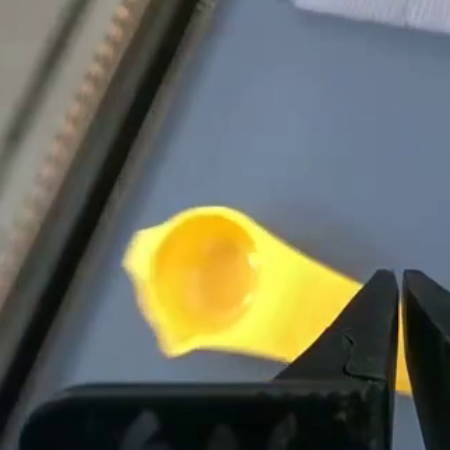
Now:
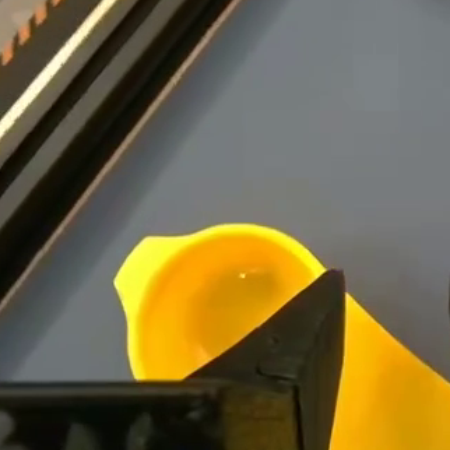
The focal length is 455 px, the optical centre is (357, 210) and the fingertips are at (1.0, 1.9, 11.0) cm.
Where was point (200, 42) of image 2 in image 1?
[158, 89]
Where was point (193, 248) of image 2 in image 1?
[175, 231]
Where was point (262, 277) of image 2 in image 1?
[225, 243]
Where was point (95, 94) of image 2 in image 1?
[105, 139]
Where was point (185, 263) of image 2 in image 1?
[172, 242]
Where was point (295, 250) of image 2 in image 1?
[243, 223]
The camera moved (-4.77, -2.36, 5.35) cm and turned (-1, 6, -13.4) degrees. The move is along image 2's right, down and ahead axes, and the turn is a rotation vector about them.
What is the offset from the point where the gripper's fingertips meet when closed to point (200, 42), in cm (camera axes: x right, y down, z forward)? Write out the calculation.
In image 1: (158, 89)
Lens distortion: small
With the camera's turn undone = (158, 89) rotated by (1, -6, 13.4) degrees = (135, 23)
Parallax in x = 135 - 200 = -65 px
Pixels from centre = 135 - 357 = -222 px
Depth = (focal length · move right - pixels from centre · move ahead) / parallax = (455 · (-4.77) - (-222) · 5.35) / (-65) = (-2170.35 - (-1187.7)) / (-65) = -982.65 / (-65) = 15.1 cm
Right of the camera = (x - centre x) · depth / focal length = (200 - 357) · 15.1 / 455 = -5.2 cm
Down from the camera = (y - centre y) · depth / focal length = (42 - 210) · 15.1 / 455 = -5.6 cm
From the fingertips = (right, down, depth) - fingertips = (-5.2, -5.6, 15.1) - (1.0, 1.9, 11.0) = (-6.2, -7.5, 4.1) cm
Would closing now pinch that exact spot? no
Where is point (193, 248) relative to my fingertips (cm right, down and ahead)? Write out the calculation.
In image 1: (175, 231)
Lens distortion: small
With the camera's turn undone = (175, 231) rotated by (1, -6, 13.4) degrees = (119, 173)
Parallax in y = 173 - 248 = -75 px
Pixels from centre = 173 - 210 = -37 px
Depth = (focal length · move down - pixels from centre · move ahead) / parallax = (455 · (-2.36) - (-37) · 5.35) / (-75) = (-1073.8 - (-197.95)) / (-75) = -875.85 / (-75) = 11.7 cm
Right of the camera = (x - centre x) · depth / focal length = (193 - 357) · 11.7 / 455 = -4.2 cm
Down from the camera = (y - centre y) · depth / focal length = (248 - 210) · 11.7 / 455 = 1.0 cm
From the fingertips = (right, down, depth) - fingertips = (-4.2, 1.0, 11.7) - (1.0, 1.9, 11.0) = (-5.2, -0.9, 0.7) cm
Would closing now pinch that exact spot? no
